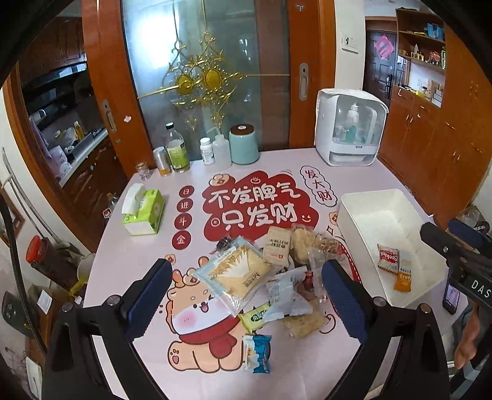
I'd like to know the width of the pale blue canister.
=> I'd estimate 10.1 centimetres.
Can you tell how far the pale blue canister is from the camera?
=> Depth: 65.5 centimetres.
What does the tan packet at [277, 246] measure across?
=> I'd say 6.1 centimetres.
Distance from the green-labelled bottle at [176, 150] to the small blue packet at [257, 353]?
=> ~66.7 centimetres
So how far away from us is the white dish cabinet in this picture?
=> Roughly 58.5 centimetres.
